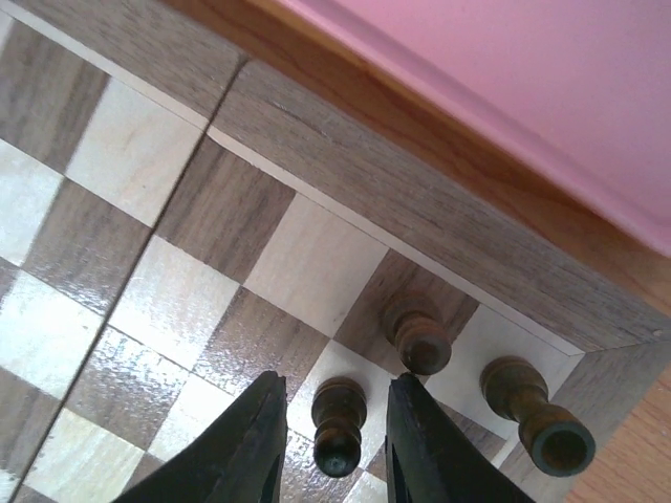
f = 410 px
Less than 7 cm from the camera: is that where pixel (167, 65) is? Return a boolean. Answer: false
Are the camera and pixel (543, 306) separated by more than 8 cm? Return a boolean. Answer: true
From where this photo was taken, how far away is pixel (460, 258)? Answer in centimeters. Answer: The range from the camera to pixel (460, 258) is 11.2 cm.
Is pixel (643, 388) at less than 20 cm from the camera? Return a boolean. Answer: true
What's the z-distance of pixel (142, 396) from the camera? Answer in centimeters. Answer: Relative to the camera, pixel (142, 396) sits at a depth of 12.1 cm.
